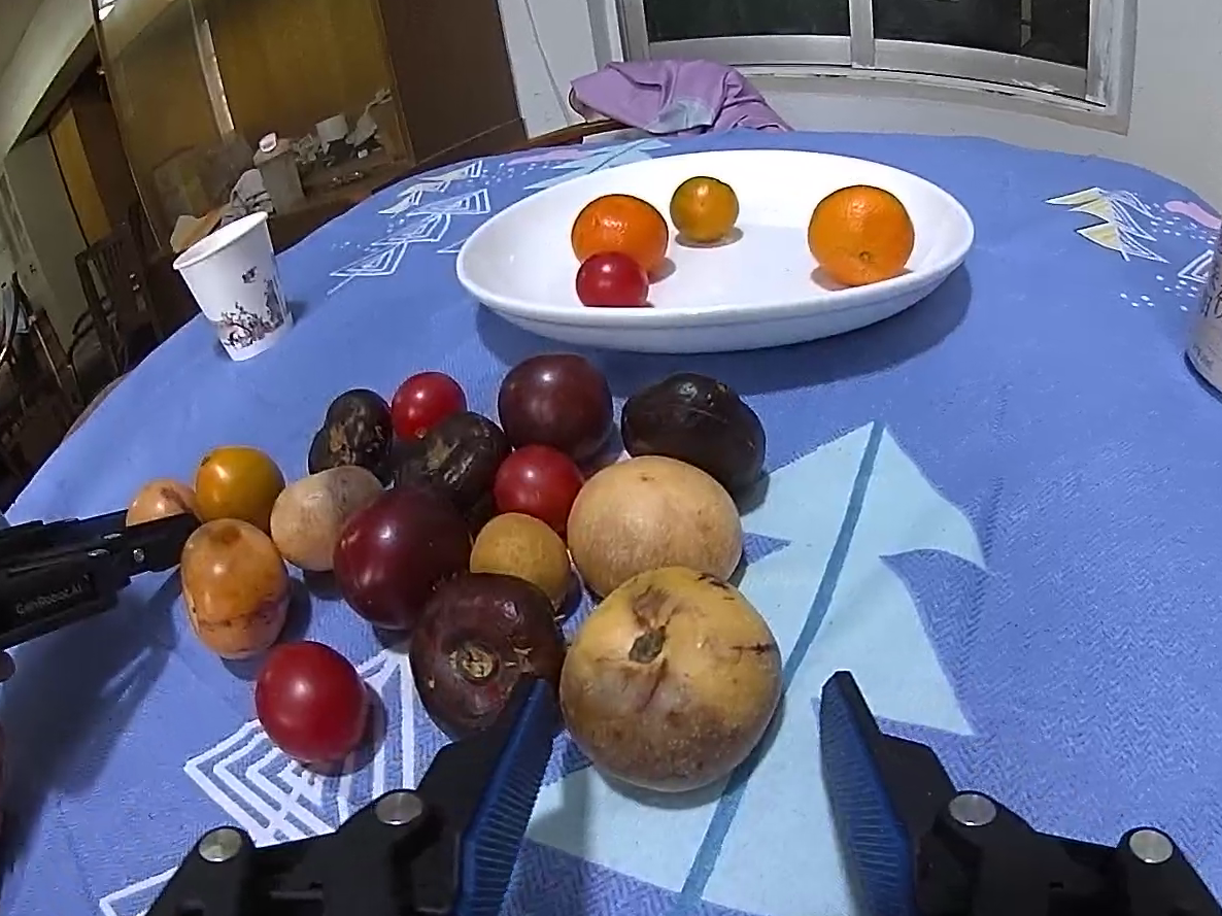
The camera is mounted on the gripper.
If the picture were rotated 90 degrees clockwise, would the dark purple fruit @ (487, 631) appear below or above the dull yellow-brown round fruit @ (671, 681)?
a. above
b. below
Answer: a
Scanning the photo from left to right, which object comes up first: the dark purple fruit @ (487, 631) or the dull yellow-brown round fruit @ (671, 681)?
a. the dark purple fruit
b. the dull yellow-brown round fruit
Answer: a
